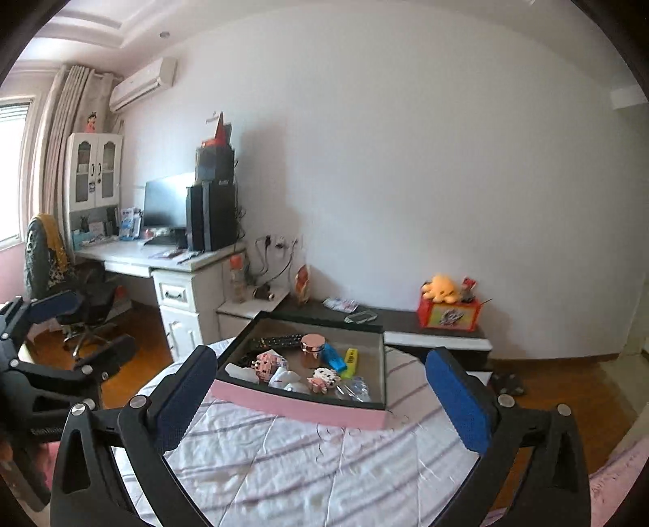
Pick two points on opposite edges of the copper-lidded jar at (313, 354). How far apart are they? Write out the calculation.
Actual span: about 6.6 cm
Edge pixels: (313, 333), (313, 368)
Span in pixels = 368 - 333 = 35 px
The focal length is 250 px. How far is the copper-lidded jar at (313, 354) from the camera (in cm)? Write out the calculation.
Depth = focal length * actual span / span in pixels = 250 * 6.6 / 35 = 47.1 cm
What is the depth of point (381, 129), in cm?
116.8
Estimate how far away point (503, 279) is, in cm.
123.3
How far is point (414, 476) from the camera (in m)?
0.228
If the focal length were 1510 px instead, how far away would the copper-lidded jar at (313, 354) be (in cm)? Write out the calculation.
Depth = focal length * actual span / span in pixels = 1510 * 6.6 / 35 = 284.7 cm
